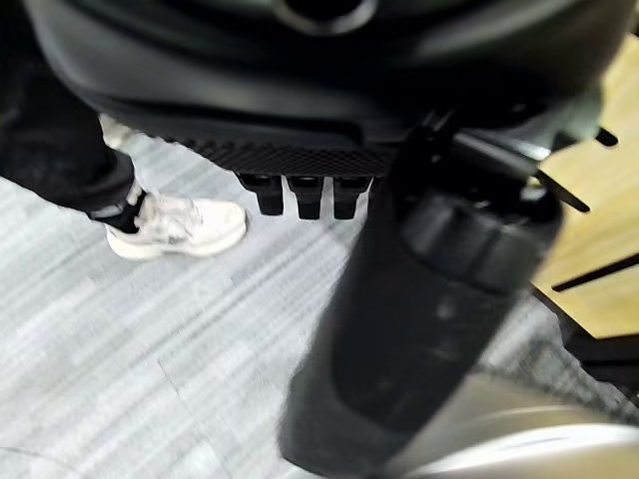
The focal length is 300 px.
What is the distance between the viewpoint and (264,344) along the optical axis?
587 mm

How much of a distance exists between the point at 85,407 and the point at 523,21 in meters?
0.775

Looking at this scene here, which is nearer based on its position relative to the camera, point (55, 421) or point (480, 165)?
point (480, 165)

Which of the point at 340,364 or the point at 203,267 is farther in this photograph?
the point at 203,267

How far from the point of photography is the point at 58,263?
2.179ft

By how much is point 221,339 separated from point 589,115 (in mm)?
633

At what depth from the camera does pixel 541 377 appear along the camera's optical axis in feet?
1.836

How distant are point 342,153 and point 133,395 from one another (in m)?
0.683

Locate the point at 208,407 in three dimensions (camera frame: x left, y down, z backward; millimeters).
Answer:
(229, 279, -550)

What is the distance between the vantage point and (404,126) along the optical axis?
0.052 metres

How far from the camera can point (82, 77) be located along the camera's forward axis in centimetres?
4.6

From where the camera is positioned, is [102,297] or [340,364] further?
[102,297]

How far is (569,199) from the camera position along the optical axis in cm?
37.9

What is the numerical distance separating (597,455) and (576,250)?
372 mm

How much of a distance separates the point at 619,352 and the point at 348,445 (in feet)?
2.037

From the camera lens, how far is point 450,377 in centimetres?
5.5

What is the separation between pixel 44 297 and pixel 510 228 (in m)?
0.877

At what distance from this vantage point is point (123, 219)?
1.757 feet

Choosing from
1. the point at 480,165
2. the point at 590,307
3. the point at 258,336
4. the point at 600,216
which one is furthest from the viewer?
the point at 258,336

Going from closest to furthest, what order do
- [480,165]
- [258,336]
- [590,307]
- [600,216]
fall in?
1. [480,165]
2. [600,216]
3. [590,307]
4. [258,336]

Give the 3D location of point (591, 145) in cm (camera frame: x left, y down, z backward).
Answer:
(-27.0, -11.4, -31.8)

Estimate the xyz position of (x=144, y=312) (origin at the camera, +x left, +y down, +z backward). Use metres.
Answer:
(0.388, 0.120, -0.617)

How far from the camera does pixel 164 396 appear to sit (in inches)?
22.02
